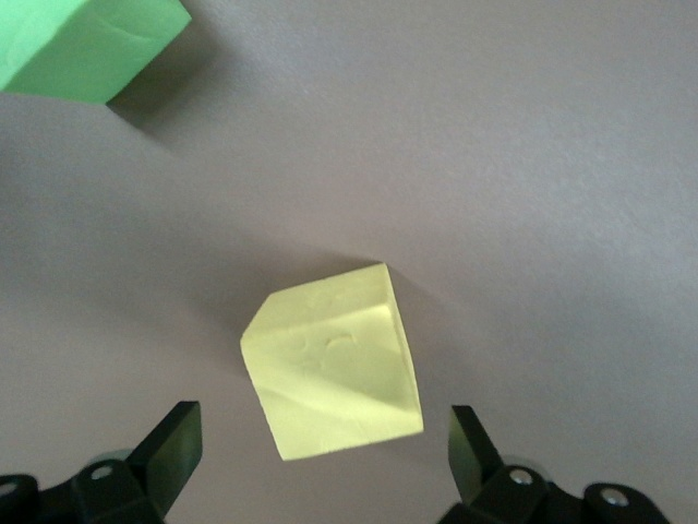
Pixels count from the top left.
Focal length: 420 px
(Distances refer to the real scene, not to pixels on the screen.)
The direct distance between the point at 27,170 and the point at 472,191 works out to 22.2 centimetres.
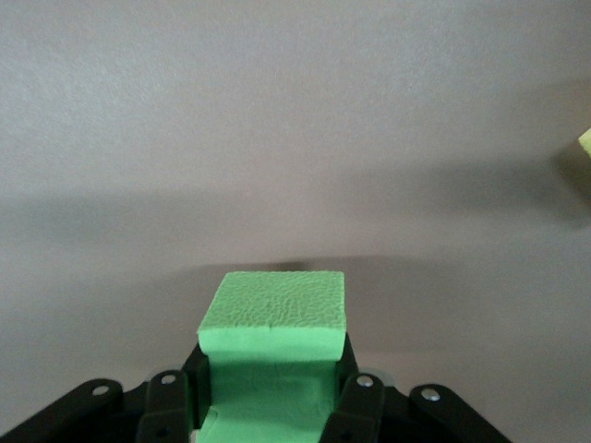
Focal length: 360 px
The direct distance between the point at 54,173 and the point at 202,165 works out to 8.9 centimetres.
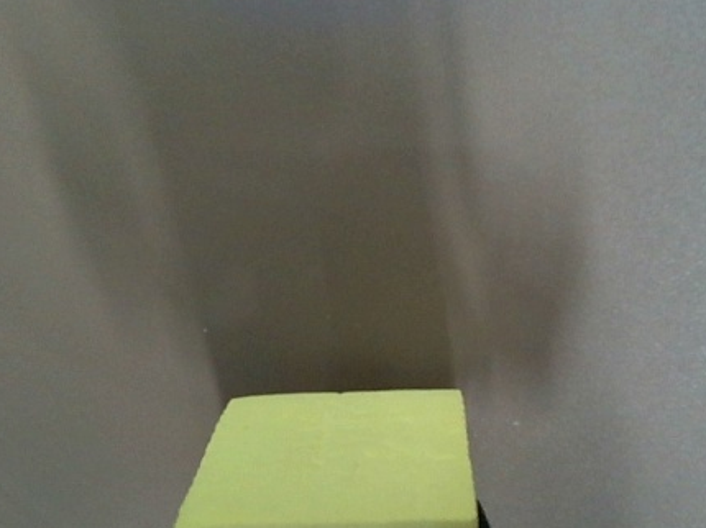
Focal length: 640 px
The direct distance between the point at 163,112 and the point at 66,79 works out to 3.1 centimetres.
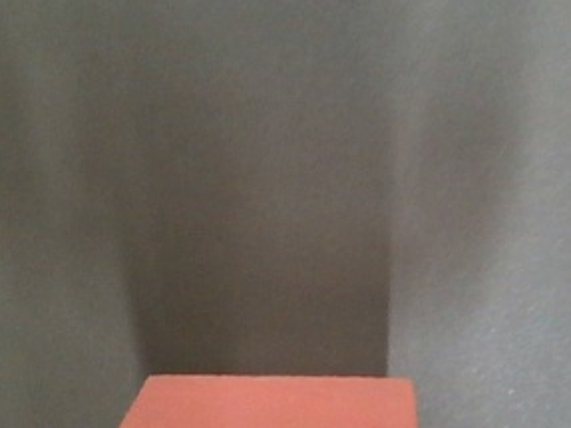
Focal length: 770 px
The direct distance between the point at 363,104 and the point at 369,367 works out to 6.9 centimetres.
